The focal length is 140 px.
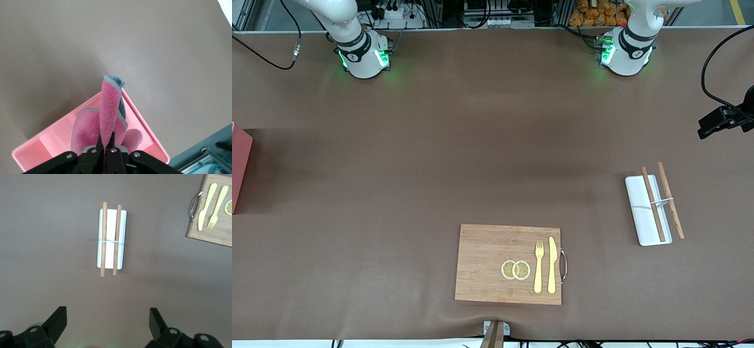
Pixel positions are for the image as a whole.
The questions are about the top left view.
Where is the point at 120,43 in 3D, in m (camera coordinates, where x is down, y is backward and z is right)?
(-0.134, -0.430, 0.011)

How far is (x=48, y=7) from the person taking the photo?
422 millimetres

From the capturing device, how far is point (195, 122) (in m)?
0.447

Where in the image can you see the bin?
[152, 134]

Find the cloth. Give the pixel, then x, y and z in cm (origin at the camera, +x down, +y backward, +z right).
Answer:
(109, 116), at (2.9, -14.1, -0.8)

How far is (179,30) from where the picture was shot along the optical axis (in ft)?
1.405

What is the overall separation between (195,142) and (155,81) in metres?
0.240

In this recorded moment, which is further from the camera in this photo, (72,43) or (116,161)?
(72,43)

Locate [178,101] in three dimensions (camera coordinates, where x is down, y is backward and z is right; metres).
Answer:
(0.042, -0.443, 0.195)

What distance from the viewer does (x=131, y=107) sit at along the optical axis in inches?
17.08

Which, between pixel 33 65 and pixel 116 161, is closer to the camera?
pixel 116 161

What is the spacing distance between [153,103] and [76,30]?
1.084ft

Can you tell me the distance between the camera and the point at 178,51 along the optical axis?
0.433m

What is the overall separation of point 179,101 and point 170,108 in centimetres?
3.6

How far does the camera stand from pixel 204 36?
430 mm

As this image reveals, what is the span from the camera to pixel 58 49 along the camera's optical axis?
43.0 centimetres

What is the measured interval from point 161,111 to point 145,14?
1.001 feet

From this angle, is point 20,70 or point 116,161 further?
point 20,70

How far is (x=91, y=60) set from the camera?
0.433 meters
